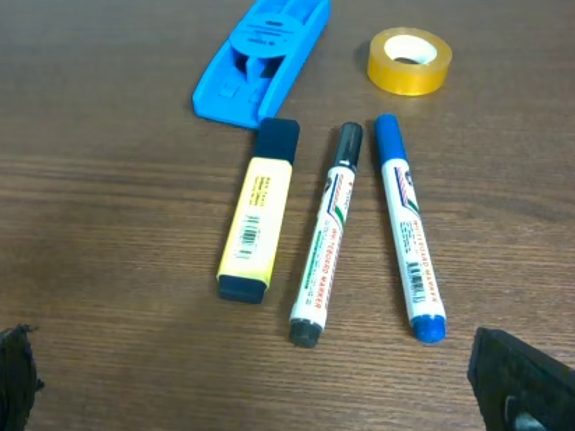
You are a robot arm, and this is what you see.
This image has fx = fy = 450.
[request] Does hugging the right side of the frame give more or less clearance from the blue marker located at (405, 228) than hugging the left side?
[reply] less
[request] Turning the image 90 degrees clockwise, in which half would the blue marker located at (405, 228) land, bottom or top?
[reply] bottom
